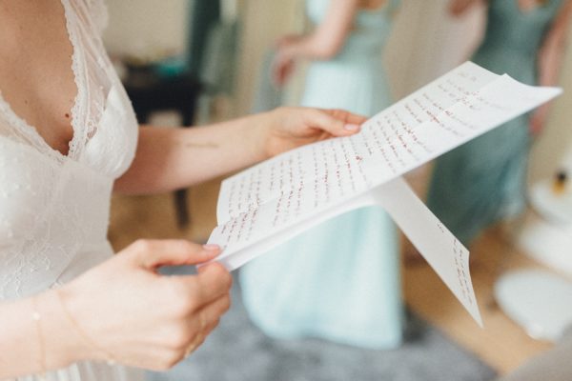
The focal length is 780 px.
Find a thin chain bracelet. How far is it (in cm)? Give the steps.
Pixel: (83, 332)
Opposite edges: (55, 290), (112, 365)
Apparent size = √((112 - 55)² + (365 - 290)²) = 94 px
Actual size ≈ 6.5 cm
Depth = focal length · actual size / apparent size = 780 · 6.5 / 94 = 53.9 cm
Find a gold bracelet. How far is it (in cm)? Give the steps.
Pixel: (40, 336)
Opposite edges: (34, 296), (44, 378)
Apparent size = √((44 - 34)² + (378 - 296)²) = 83 px
Actual size ≈ 5.5 cm
Depth = focal length · actual size / apparent size = 780 · 5.5 / 83 = 51.7 cm
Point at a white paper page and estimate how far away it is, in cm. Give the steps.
Pixel: (366, 163)
Opposite edges: (209, 240), (558, 89)
Apparent size = √((558 - 209)² + (240 - 89)²) = 380 px
Actual size ≈ 28.1 cm
Depth = focal length · actual size / apparent size = 780 · 28.1 / 380 = 57.7 cm
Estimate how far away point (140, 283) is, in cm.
51.1
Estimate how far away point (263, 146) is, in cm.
76.7
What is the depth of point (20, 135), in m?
0.578
